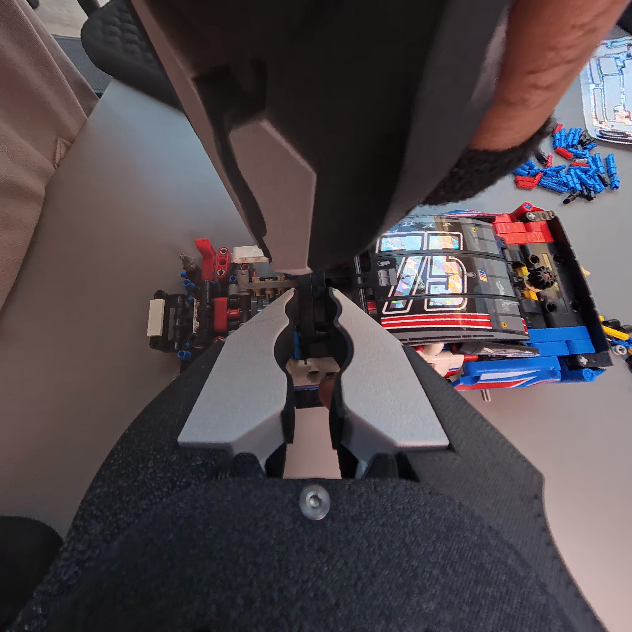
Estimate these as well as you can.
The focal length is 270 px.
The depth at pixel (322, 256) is 6.9cm.
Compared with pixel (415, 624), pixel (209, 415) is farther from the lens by 3.2cm.
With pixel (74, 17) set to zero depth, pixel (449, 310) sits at -119.7cm.
